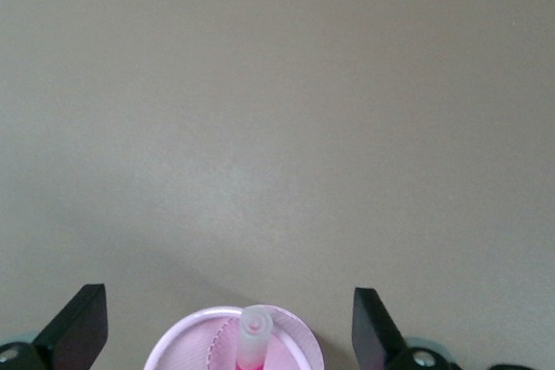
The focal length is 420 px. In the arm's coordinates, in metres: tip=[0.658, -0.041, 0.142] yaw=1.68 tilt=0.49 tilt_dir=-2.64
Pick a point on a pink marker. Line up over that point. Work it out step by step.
Pink marker: pixel (255, 323)
Where the gripper would land: (244, 312)
Gap right in the picture: about 0.006 m
Gap up in the picture: about -0.005 m
Picture right, in the arm's axes = (cos(yaw), sin(yaw)) = (cos(1.68), sin(1.68)) = (-0.109, 0.994)
Picture up, in the arm's axes = (-sin(yaw), cos(yaw)) = (-0.994, -0.109)
Move = gap right * picture right + gap up * picture up = 0.006 * (-0.109, 0.994) + (-0.005) * (-0.994, -0.109) = (0.004, 0.007) m
Goal = tip + move = (0.658, -0.041) + (0.004, 0.007) = (0.662, -0.034) m
Length of the move = sqrt(0.004^2 + 0.007^2) = 0.008 m
Already lined up (within 0.02 m)? 0.008 < 0.02, so yes
